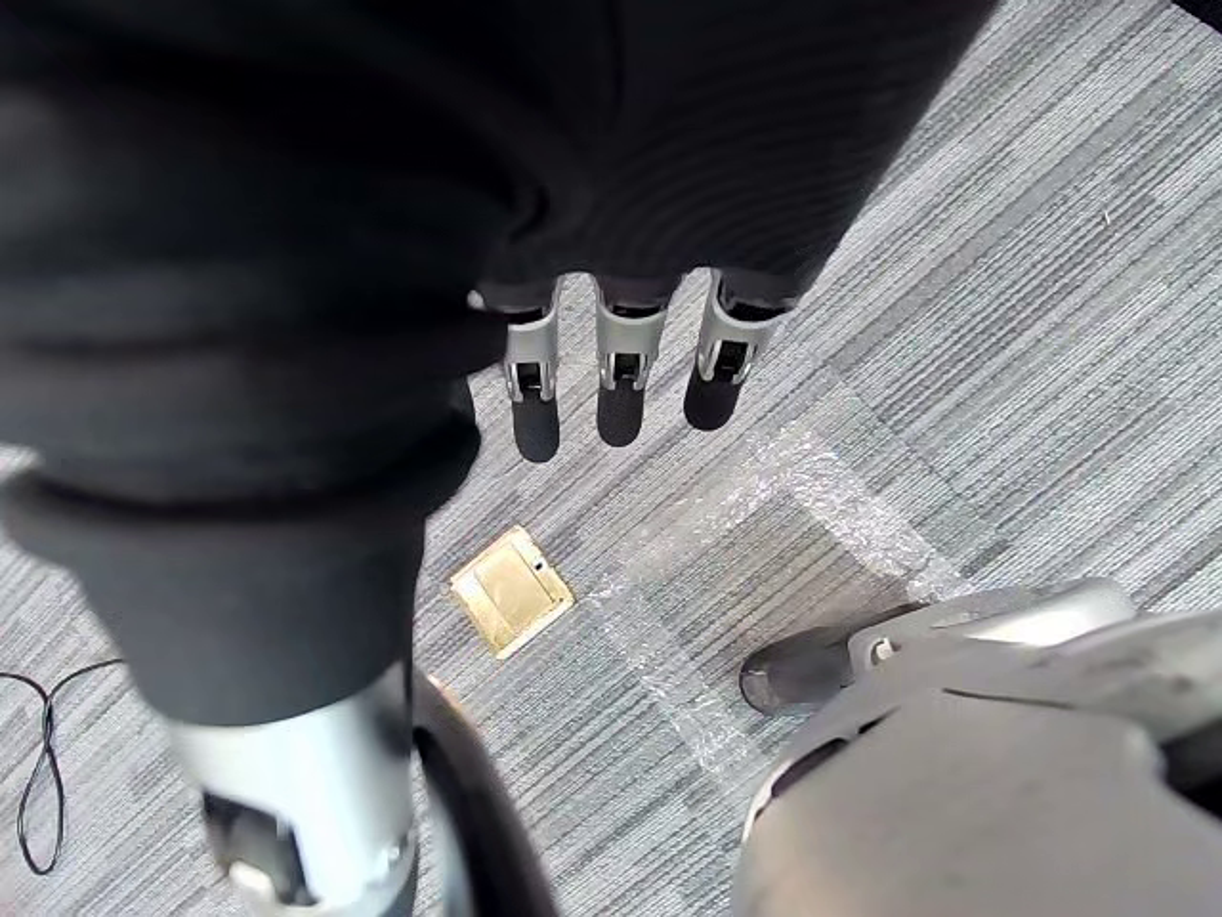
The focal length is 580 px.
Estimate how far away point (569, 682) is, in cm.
59.1
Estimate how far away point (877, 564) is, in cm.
55.4
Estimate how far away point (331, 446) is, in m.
0.05
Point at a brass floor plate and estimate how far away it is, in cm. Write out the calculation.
Pixel: (510, 591)
Endpoints: (481, 554), (539, 632)
Size in pixels = sqrt((539 - 481)**2 + (632 - 554)**2) = 97 px
True size ~ 10.3 cm
Distance from the camera = focal length * true size / size in pixels = 580 * 10.3 / 97 = 61.6 cm
